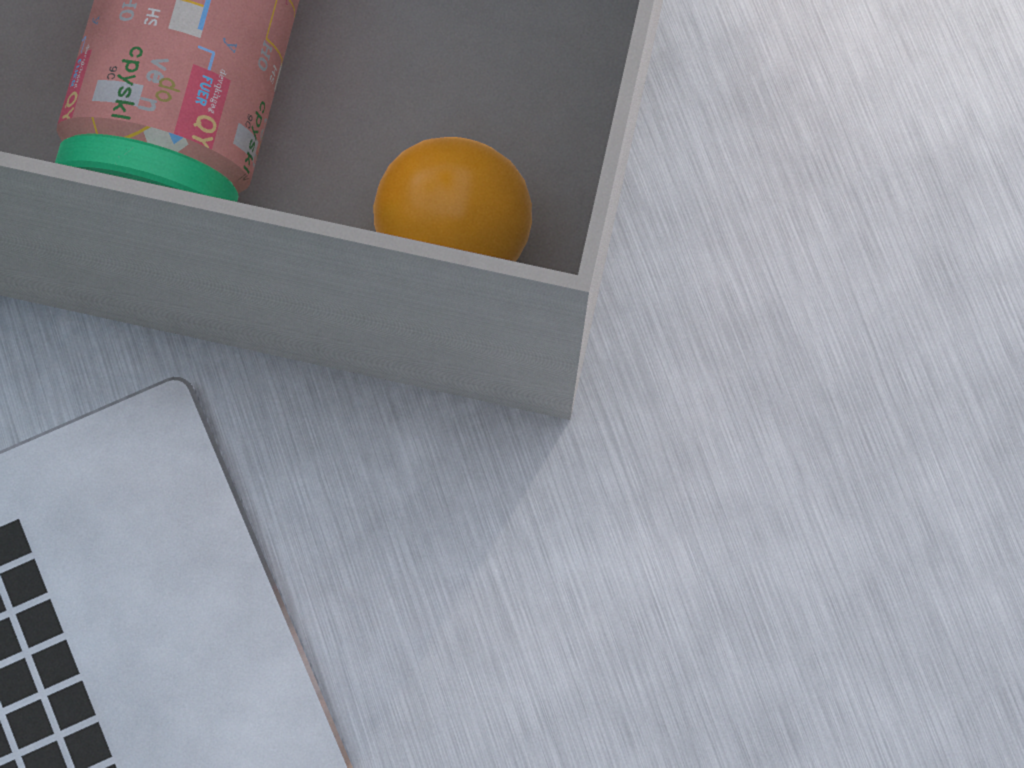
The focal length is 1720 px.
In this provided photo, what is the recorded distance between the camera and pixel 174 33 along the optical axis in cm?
71.4

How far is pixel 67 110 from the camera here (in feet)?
2.37

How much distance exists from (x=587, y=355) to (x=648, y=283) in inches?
1.72

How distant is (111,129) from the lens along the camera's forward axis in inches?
27.92

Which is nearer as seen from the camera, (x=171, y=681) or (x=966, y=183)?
(x=171, y=681)

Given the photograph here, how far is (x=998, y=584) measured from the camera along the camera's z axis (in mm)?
751

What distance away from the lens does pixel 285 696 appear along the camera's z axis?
2.399ft

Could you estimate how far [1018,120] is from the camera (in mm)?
796

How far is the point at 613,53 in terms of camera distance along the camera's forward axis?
2.627 ft

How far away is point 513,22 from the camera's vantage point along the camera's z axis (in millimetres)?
804

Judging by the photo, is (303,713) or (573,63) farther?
(573,63)

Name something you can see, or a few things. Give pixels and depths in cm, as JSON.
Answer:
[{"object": "jar", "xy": [175, 91], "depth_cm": 71.0}]

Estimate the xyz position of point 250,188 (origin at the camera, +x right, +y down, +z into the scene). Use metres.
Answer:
(-0.120, -0.090, 0.788)

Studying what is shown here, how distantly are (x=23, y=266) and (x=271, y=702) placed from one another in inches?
8.28

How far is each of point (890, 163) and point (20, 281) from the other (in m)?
0.39

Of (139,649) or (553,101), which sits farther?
(553,101)

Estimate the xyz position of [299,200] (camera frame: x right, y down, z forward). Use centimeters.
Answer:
(-9.7, -8.4, 78.7)

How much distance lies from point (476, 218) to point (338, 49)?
13.8 cm
